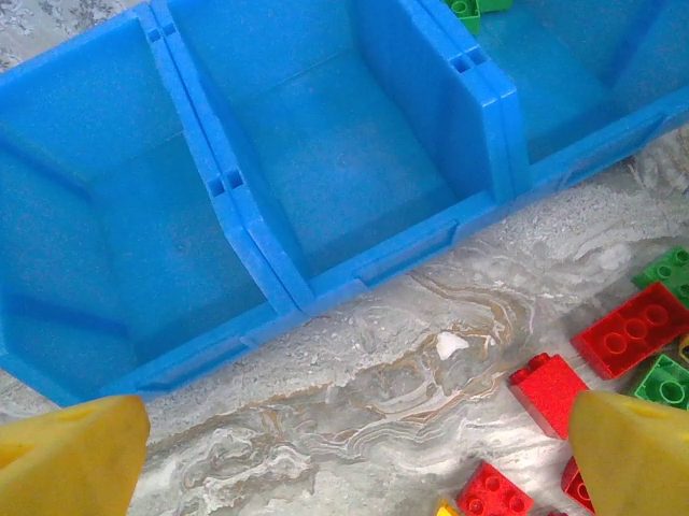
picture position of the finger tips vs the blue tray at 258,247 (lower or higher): lower
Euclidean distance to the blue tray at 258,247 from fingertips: 14 cm
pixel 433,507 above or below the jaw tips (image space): below
